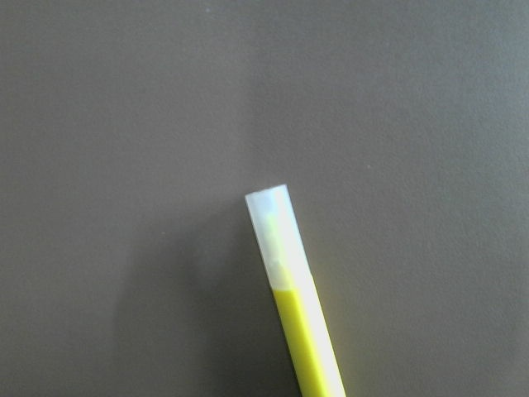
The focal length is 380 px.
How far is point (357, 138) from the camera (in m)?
0.14
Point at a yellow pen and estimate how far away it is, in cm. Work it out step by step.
Pixel: (270, 210)
Endpoints: (275, 301), (315, 289)
Apparent span = √((315 − 275)² + (301 − 289)²) = 42 px
True span ≈ 1.5 cm
Depth = focal length × true span / apparent span = 380 × 1.5 / 42 = 13.6 cm
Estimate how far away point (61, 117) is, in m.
0.14
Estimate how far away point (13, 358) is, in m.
0.15
